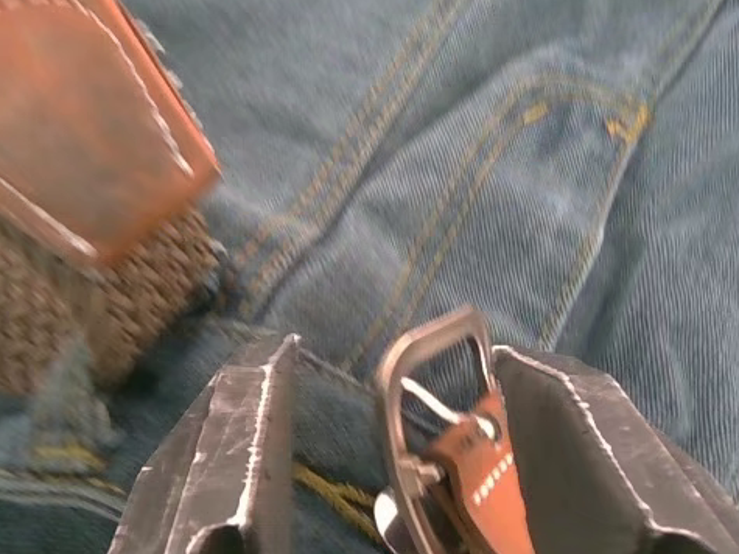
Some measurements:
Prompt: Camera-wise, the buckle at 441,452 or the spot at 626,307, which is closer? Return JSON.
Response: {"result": "buckle at 441,452"}

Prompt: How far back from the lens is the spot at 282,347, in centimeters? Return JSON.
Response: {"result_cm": 9}

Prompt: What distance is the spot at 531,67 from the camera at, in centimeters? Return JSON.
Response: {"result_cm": 19}

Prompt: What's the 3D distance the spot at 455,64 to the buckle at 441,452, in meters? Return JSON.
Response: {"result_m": 0.12}

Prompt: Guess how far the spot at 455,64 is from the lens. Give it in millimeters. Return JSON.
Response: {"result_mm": 188}

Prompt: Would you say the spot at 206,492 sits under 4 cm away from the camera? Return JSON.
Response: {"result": false}

